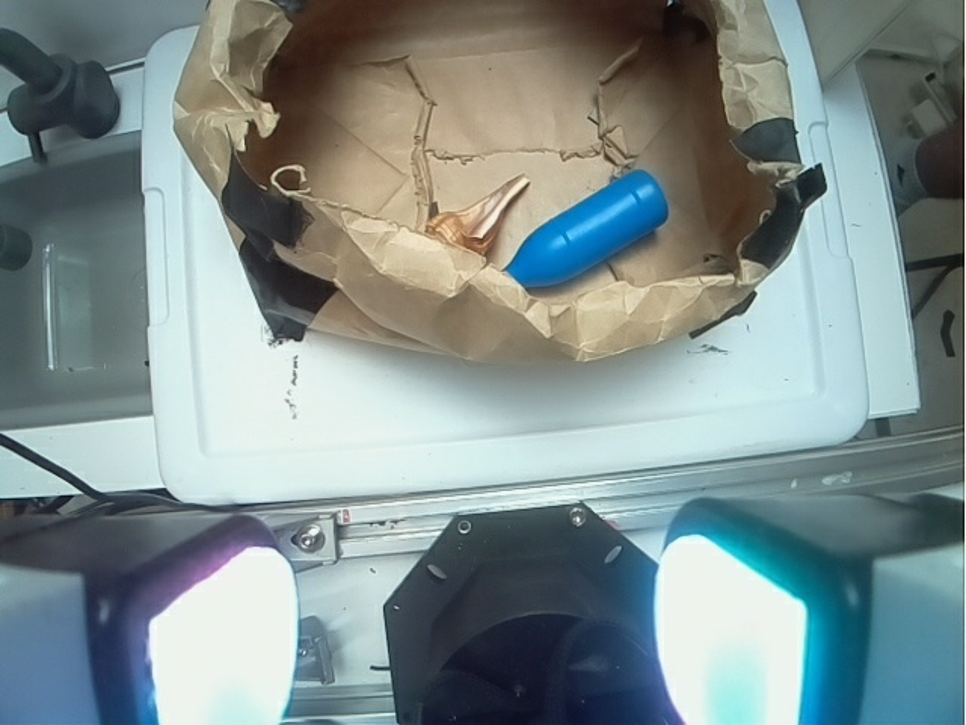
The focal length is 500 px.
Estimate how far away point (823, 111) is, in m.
0.28
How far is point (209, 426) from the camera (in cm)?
28.6
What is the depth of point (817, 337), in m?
0.28
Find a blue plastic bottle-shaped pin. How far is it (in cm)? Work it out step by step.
Pixel: (615, 218)
Opposite edges: (571, 209), (602, 261)
Size in the image = sqrt((602 - 571)^2 + (261 - 209)^2) = 61 px
Real size ≈ 3.2 cm
Depth = focal length * real size / size in the image = 500 * 3.2 / 61 = 26.2 cm
